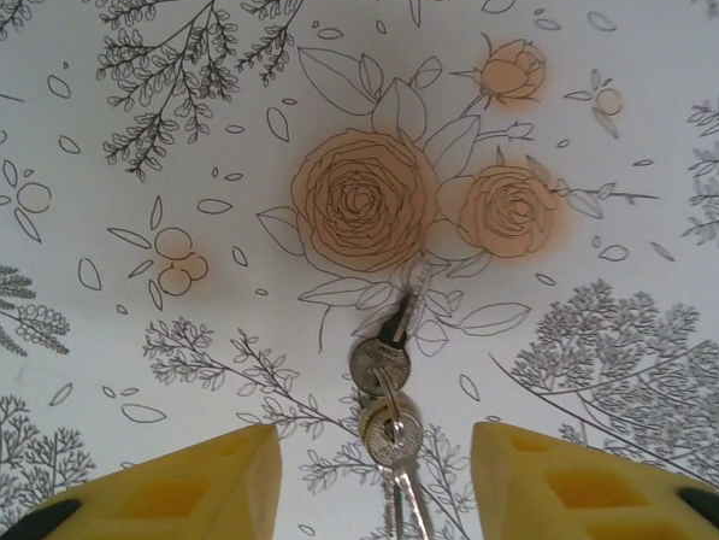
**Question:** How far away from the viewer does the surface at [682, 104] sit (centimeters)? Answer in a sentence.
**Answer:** The surface at [682, 104] appears at a camera distance of 13.6 centimeters.

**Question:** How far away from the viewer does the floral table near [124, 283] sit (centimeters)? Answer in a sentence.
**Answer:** The floral table near [124, 283] appears at a camera distance of 12.4 centimeters.

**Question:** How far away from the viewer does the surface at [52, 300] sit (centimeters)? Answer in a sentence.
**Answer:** The surface at [52, 300] appears at a camera distance of 12.3 centimeters.

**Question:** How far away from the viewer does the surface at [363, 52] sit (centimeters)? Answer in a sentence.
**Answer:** The surface at [363, 52] appears at a camera distance of 12.9 centimeters.

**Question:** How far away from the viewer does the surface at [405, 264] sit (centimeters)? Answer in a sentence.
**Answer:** The surface at [405, 264] appears at a camera distance of 13.0 centimeters.

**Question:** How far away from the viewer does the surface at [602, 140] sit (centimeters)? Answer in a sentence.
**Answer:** The surface at [602, 140] appears at a camera distance of 13.4 centimeters.

